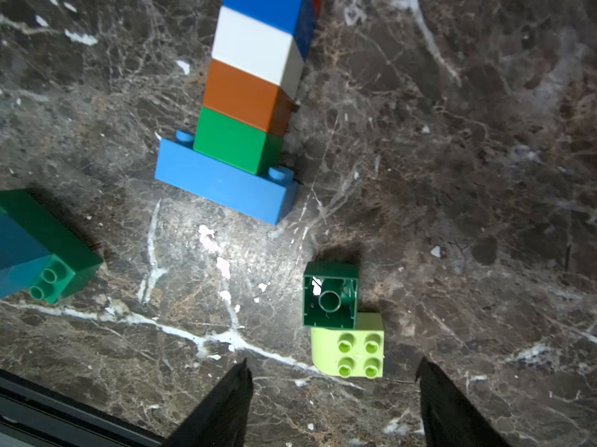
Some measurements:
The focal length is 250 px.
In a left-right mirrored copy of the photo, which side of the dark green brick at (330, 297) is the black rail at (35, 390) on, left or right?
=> right
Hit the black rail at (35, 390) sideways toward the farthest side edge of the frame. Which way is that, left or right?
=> right
